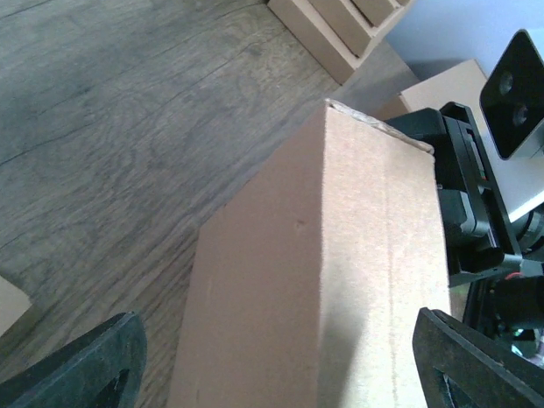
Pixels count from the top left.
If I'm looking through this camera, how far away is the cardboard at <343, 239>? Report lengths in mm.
117 mm.
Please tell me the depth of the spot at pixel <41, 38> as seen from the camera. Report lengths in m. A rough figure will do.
0.27 m.
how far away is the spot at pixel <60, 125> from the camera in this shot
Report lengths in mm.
254 mm.
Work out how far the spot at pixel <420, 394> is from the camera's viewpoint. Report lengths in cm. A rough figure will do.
11 cm.
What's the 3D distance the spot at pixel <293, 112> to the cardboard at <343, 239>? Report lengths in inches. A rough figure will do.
11 in.
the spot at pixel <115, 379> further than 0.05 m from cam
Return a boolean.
True
